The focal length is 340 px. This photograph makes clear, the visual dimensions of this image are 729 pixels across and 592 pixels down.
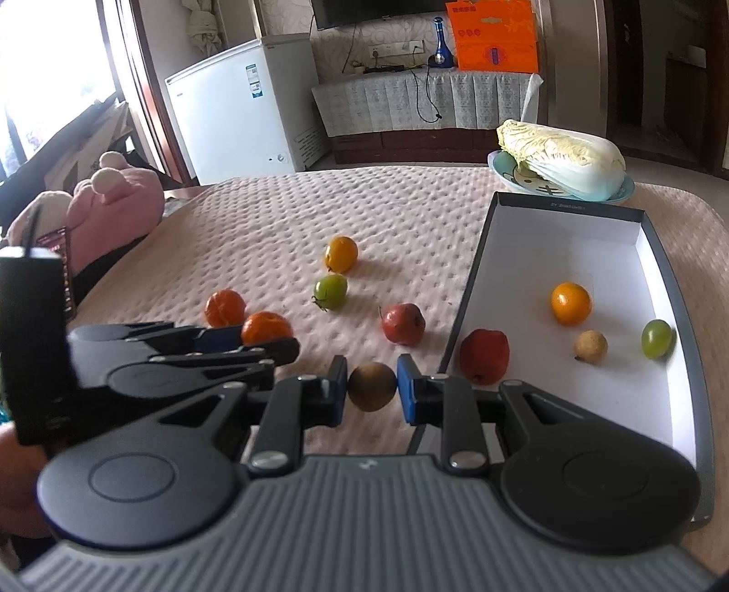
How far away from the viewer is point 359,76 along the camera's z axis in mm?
1765

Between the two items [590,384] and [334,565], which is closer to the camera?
[334,565]

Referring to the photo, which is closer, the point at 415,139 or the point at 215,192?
the point at 215,192

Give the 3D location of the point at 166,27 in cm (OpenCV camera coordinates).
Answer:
(-144.9, -180.2, 156.0)

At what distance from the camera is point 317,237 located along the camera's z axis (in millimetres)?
403

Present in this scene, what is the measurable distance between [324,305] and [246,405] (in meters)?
0.208

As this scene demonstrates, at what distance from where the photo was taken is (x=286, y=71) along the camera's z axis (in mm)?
1597

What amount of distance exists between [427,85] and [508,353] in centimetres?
165.0

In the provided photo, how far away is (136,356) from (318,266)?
22.6cm

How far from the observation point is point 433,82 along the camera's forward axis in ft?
4.775

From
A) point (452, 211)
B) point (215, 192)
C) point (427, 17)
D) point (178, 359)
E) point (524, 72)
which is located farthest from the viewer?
point (427, 17)

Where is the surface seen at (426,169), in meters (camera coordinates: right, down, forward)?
(0.090, -0.175, 0.514)

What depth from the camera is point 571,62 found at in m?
1.382

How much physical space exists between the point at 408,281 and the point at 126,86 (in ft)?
8.253

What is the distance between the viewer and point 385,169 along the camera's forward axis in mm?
546

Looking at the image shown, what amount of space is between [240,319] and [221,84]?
185.4cm

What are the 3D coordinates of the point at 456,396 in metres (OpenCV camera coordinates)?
(0.023, 0.031, 0.084)

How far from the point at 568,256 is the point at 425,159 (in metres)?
1.595

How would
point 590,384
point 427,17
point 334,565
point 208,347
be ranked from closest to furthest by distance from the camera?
1. point 334,565
2. point 590,384
3. point 208,347
4. point 427,17

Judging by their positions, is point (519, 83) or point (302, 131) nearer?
point (519, 83)

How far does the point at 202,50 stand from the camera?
6.181 ft

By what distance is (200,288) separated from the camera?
0.363 m

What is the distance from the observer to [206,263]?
0.405 meters
